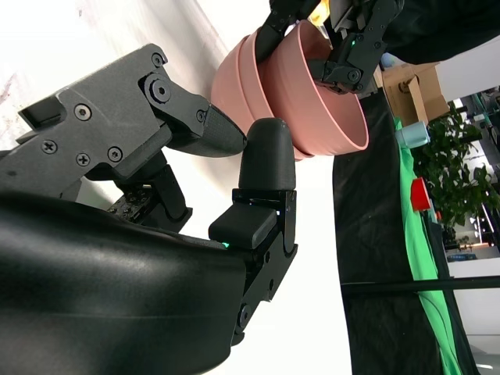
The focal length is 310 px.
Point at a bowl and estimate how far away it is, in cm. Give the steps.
Location: (325, 120)
Edges: (282, 40), (339, 154)
Size in the image = √((339 − 282)² + (154 − 40)²) = 127 px
Real size ≈ 10.9 cm
Distance = focal length × real size ÷ size in the image = 310 × 10.9 ÷ 127 = 26.6 cm
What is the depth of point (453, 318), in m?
0.911
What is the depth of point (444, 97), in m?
2.091
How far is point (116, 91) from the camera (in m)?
0.077
